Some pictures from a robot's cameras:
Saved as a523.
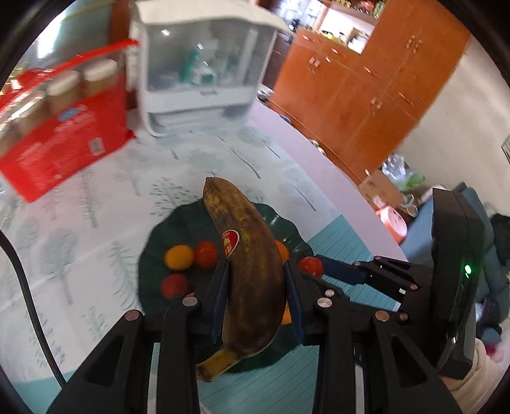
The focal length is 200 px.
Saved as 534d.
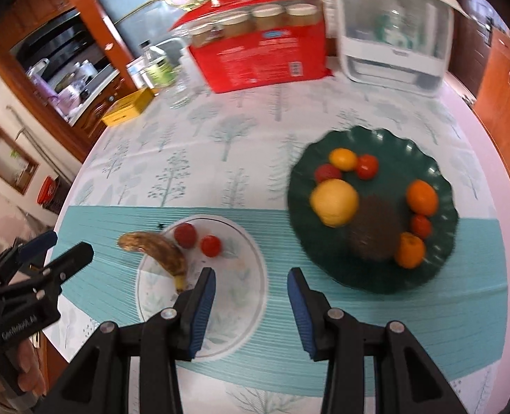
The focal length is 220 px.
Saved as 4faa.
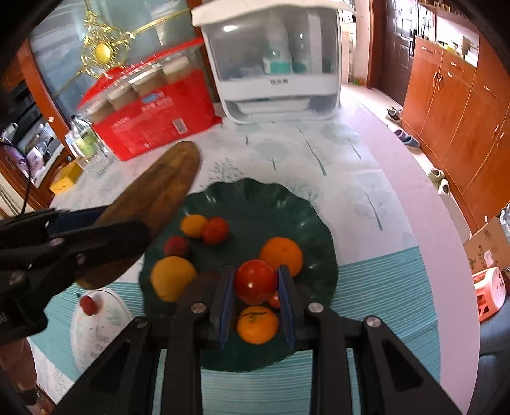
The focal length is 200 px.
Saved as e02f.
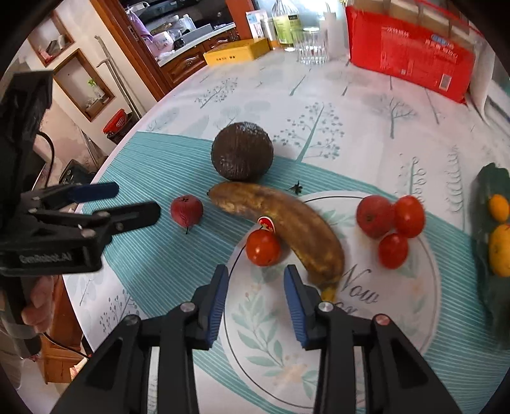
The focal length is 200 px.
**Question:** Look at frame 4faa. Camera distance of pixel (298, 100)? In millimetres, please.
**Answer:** approximately 342 mm

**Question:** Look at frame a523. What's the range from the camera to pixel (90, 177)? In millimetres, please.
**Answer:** approximately 265 mm

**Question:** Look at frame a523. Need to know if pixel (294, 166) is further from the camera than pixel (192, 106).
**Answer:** yep

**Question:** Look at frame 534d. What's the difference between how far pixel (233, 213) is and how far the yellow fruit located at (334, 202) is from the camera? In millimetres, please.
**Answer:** approximately 82 mm

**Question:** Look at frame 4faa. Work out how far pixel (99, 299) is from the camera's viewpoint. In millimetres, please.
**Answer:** approximately 228 mm

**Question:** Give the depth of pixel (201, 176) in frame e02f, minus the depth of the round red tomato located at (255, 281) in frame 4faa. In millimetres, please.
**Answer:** 124 mm

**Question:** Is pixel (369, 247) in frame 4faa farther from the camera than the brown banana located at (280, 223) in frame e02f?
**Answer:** yep

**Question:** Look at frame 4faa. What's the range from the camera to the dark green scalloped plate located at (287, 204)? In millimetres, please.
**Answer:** approximately 244 mm

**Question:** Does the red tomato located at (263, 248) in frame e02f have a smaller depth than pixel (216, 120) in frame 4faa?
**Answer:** yep

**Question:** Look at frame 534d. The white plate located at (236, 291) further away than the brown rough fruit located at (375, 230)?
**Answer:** yep

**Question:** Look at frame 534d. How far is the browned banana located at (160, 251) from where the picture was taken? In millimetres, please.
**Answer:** approximately 258 mm

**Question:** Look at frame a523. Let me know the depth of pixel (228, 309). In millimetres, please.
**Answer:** approximately 101 mm

